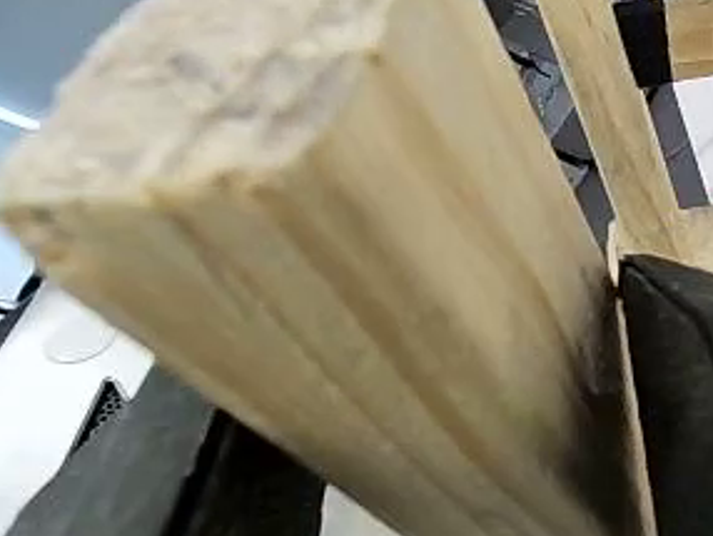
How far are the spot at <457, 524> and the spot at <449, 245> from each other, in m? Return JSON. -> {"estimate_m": 0.029}
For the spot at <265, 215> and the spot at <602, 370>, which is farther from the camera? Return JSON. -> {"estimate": "spot at <602, 370>"}
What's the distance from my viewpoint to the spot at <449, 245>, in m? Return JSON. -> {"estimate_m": 0.059}
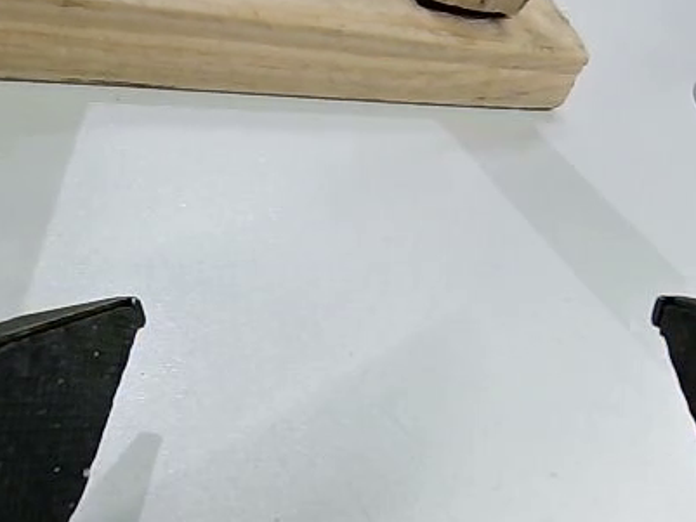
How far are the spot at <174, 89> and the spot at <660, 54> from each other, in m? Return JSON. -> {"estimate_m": 0.247}
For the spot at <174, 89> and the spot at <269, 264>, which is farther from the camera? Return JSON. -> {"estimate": "spot at <174, 89>"}
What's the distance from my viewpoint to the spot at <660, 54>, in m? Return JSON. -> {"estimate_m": 0.271}
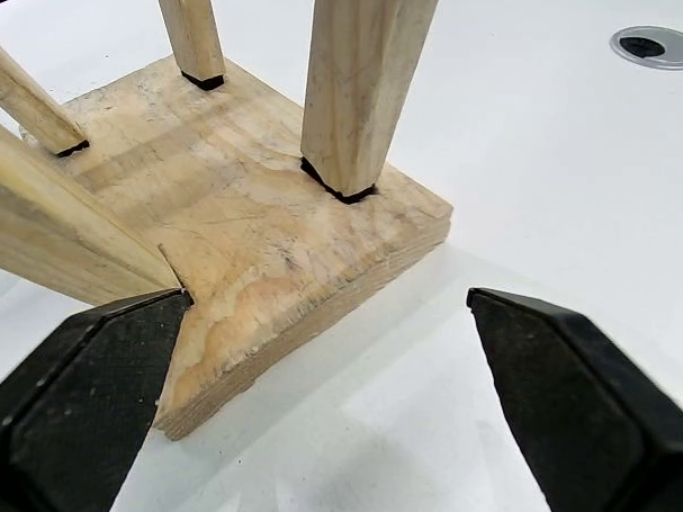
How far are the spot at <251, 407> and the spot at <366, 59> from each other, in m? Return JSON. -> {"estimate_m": 0.130}
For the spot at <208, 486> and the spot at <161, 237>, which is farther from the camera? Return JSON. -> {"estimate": "spot at <161, 237>"}
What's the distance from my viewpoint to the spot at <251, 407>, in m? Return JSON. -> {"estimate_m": 0.130}
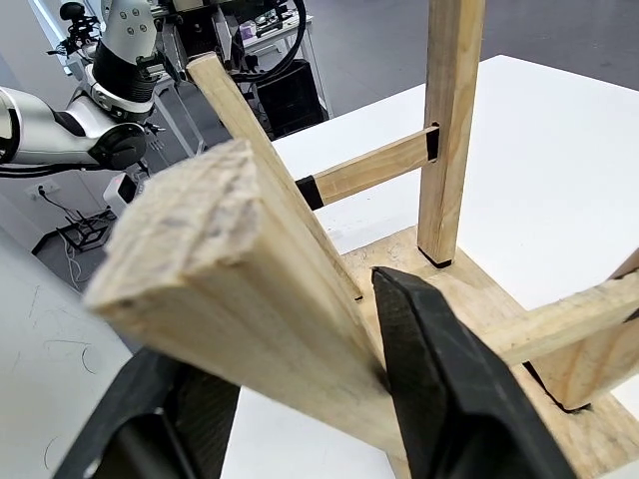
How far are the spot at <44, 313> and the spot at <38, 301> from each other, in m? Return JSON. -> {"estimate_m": 0.009}
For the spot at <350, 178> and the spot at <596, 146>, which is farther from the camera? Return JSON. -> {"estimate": "spot at <596, 146>"}
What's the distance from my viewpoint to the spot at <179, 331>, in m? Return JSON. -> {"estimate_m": 0.050}
